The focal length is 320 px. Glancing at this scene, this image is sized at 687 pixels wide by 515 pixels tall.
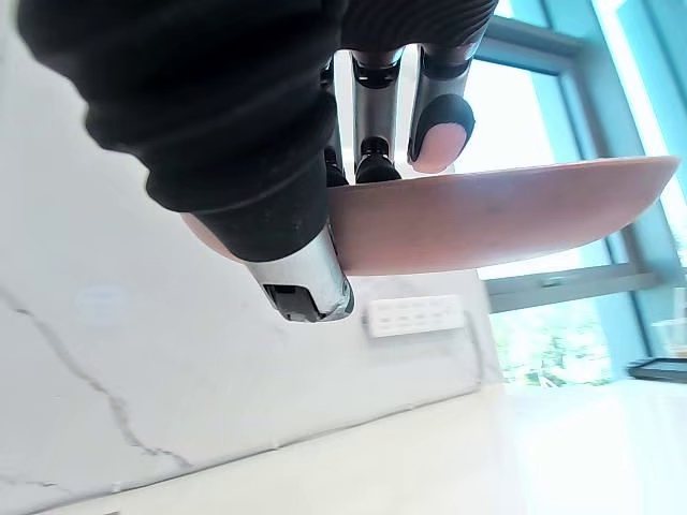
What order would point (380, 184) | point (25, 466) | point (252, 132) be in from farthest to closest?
point (25, 466) > point (380, 184) > point (252, 132)

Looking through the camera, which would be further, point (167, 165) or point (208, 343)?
point (208, 343)

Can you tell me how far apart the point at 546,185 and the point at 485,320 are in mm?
746

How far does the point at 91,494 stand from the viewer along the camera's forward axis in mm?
417

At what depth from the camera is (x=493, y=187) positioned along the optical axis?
3.31 inches

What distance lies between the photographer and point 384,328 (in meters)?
0.606

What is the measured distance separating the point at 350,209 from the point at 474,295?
72.6cm

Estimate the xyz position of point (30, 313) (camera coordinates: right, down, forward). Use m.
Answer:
(-0.397, 0.056, 0.417)

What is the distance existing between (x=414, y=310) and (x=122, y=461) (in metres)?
0.523

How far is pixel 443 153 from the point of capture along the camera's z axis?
0.131 metres

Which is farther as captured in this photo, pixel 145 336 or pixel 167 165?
pixel 145 336

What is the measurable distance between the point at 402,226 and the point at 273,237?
0.126 feet

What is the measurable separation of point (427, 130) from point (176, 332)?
18.54 inches

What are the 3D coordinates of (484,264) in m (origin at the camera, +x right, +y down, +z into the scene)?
(0.046, -0.002, 0.101)

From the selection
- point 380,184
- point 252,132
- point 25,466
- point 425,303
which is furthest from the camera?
point 425,303

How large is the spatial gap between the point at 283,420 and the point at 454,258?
512 millimetres

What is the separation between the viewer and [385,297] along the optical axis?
0.627 m

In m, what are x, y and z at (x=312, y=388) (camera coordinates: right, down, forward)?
(-0.040, 0.201, 0.553)

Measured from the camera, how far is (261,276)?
0.084 metres

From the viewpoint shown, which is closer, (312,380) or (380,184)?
(380,184)

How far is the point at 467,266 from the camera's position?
10.2 cm

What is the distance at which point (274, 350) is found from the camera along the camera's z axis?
0.532 meters

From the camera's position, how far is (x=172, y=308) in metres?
0.482
